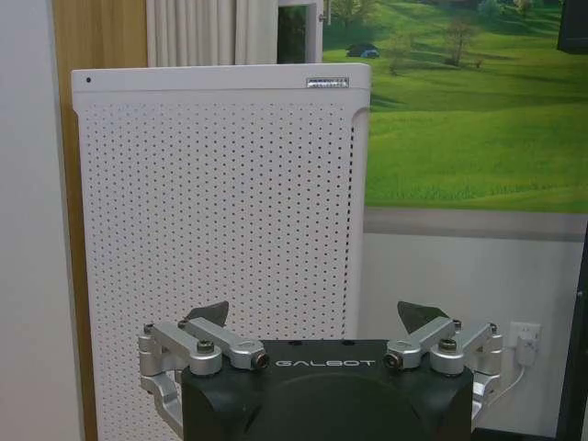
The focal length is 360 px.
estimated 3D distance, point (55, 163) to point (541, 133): 122.8 cm
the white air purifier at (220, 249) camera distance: 66.7 cm
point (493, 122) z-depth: 103.2 cm
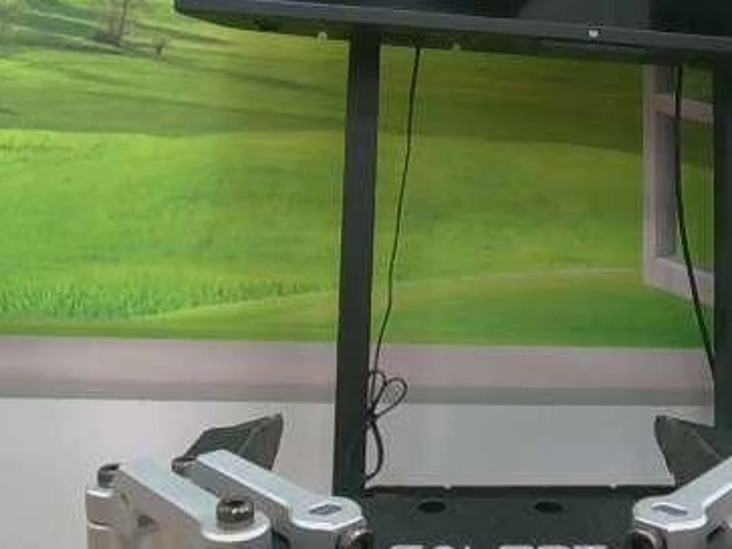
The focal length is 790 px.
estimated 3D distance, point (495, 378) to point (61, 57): 76.9 cm
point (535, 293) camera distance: 113.9 cm
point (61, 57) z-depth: 114.2 cm
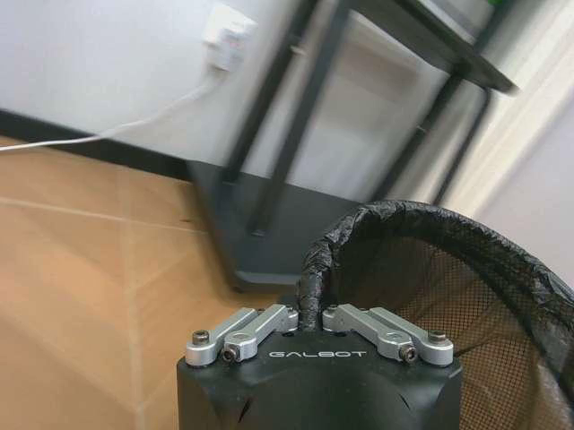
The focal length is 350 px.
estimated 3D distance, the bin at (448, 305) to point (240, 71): 76.5 cm
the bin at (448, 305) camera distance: 27.6 cm
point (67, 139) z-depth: 78.9 cm
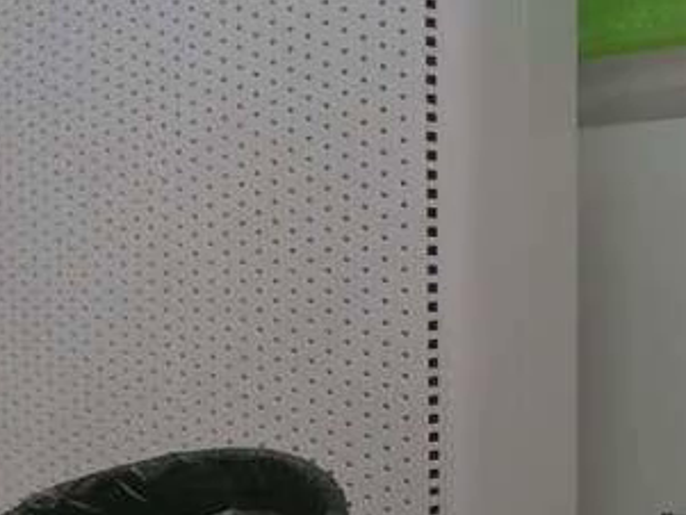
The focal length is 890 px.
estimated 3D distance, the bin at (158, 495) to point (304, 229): 31.9 cm
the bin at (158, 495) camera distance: 43.5 cm
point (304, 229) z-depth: 71.6 cm
